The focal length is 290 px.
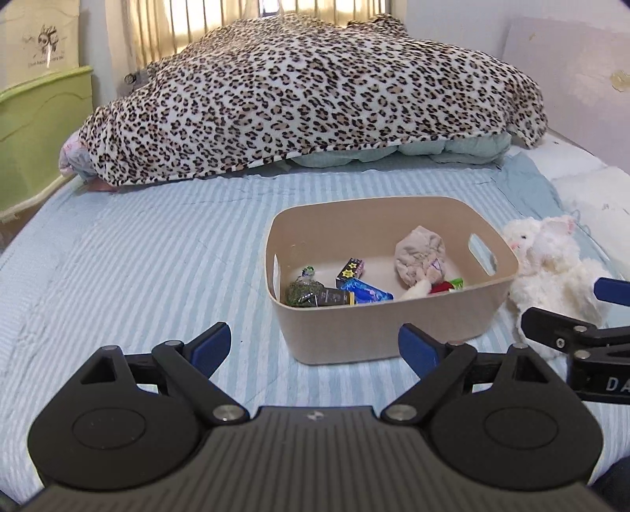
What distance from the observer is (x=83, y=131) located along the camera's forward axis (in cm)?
63.4

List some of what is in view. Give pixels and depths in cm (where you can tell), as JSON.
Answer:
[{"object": "bunny", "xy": [551, 268], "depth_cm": 30.8}, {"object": "bin", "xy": [393, 331]}]

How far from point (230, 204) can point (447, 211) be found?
0.45 m

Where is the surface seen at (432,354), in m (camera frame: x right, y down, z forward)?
(0.045, 0.037, 0.103)

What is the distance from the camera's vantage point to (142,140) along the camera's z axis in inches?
25.79

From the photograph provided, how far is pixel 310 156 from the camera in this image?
0.72m

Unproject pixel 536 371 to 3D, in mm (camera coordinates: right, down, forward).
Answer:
(71, 37, 69)

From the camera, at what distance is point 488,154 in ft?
2.40

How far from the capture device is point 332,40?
0.63 m

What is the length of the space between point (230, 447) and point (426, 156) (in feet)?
2.96

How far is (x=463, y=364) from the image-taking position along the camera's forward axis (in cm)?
8.0

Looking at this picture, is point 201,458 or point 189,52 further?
point 189,52

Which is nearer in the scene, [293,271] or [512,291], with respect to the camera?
[512,291]

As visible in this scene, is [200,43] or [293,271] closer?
[293,271]

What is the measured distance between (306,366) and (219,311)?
15.0cm

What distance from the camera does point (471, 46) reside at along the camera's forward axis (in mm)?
1013

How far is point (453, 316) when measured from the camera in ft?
0.94

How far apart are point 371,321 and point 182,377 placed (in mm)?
220
